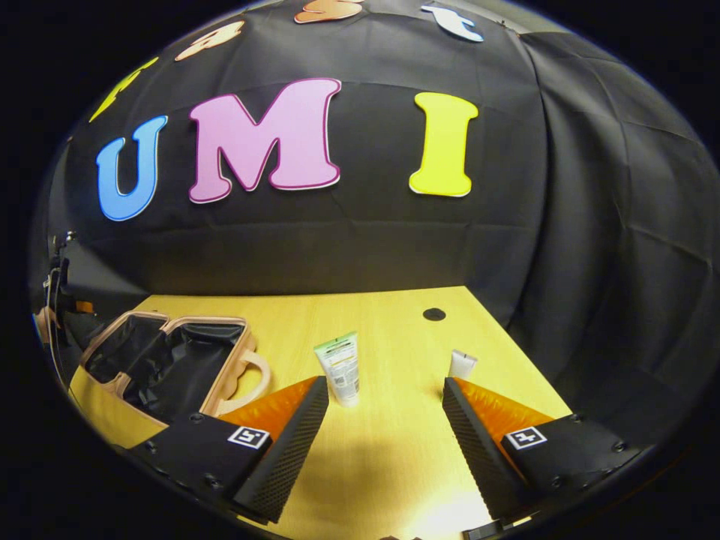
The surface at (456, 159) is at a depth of 48 centimeters.
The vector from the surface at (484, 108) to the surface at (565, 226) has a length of 45 centimeters.
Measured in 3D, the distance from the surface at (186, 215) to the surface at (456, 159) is 69 centimeters.
